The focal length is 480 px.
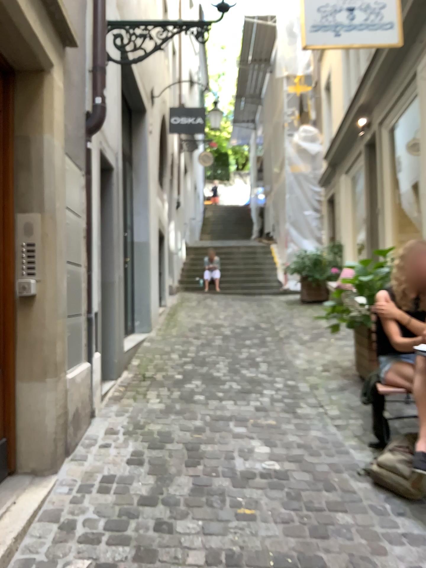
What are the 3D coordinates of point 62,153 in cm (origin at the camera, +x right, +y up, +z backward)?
(-83, 71, -262)

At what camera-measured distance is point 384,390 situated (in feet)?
9.02

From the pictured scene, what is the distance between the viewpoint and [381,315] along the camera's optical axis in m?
2.80

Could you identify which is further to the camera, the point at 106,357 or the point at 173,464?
the point at 106,357

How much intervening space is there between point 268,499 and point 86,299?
1751 millimetres

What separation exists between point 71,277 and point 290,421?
5.86 feet

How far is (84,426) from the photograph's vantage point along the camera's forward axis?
303cm

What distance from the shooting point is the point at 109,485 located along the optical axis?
7.80 ft

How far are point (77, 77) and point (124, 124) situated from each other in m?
1.71

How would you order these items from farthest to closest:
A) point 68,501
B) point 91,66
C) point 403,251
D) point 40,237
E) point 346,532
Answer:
1. point 91,66
2. point 403,251
3. point 40,237
4. point 68,501
5. point 346,532

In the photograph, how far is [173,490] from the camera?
2.35m

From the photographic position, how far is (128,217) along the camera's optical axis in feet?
15.8

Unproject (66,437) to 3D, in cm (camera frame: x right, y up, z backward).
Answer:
(-83, -87, -268)

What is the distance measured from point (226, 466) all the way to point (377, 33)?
359cm

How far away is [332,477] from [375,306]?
3.32 ft

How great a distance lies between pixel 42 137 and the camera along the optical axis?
2.50 metres

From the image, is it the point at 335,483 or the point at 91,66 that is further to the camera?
the point at 91,66

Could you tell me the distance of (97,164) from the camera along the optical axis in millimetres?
3518

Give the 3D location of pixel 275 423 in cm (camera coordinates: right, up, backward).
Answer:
(42, -98, -330)

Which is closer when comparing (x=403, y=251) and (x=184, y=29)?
(x=403, y=251)

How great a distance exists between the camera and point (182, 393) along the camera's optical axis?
3947mm

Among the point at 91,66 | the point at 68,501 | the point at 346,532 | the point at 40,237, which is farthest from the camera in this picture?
the point at 91,66

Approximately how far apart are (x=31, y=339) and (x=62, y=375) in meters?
0.26
